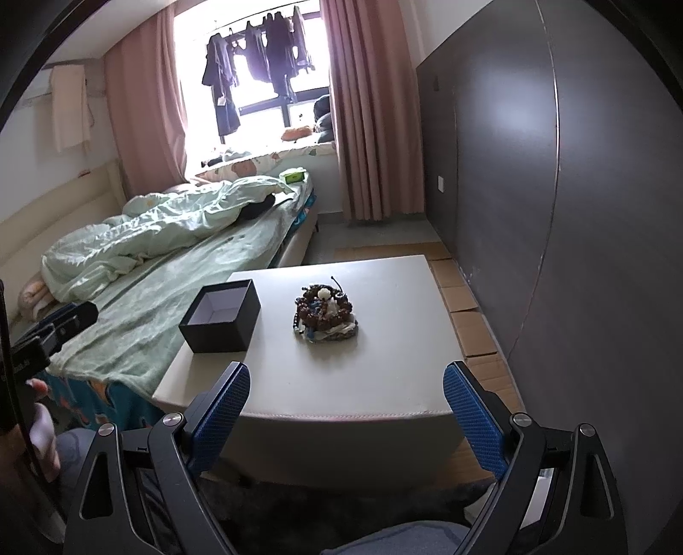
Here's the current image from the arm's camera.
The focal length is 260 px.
lens-to-table near (384, 376) distance (meters): 0.30
camera-to-point (327, 366) distance (meters): 0.33
depth order point (223, 246) vs point (472, 391) - farther: point (223, 246)
bed (x, y): (141, 308)
box position in the image: (221, 315)
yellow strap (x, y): No yellow strap visible
